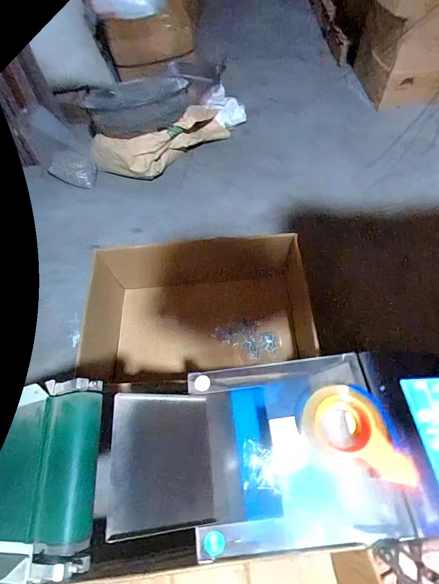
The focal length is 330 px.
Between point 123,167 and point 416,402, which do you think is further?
point 123,167

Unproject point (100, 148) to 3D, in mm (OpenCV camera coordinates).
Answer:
(-425, -511, 1163)

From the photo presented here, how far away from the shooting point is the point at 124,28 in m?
1.43

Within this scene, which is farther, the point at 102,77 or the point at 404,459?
the point at 102,77

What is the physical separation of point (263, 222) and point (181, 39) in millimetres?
893

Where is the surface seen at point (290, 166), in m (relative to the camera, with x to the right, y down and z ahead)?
(0.283, -0.500, 1.303)

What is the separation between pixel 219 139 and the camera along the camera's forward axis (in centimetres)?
133.9

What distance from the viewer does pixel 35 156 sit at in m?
1.16

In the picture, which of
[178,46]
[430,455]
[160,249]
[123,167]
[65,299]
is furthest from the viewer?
[178,46]

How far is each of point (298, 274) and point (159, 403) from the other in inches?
22.04

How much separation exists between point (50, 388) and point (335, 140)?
128.3cm

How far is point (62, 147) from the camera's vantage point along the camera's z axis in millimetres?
1159

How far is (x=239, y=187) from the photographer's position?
1.32m

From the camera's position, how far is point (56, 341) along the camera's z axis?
97.1cm

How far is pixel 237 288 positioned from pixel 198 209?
50.6 centimetres

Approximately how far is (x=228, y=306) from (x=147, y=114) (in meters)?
0.87

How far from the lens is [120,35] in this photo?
56.97 inches

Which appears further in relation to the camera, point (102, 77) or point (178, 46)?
point (178, 46)

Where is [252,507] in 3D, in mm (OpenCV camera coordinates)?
(52, 346, 524)

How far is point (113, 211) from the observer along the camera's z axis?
1.25 metres

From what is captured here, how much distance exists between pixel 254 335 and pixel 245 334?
2.6 centimetres

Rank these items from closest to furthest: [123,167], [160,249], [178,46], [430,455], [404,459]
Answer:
[404,459], [430,455], [160,249], [123,167], [178,46]

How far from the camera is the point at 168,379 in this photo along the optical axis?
90.4cm
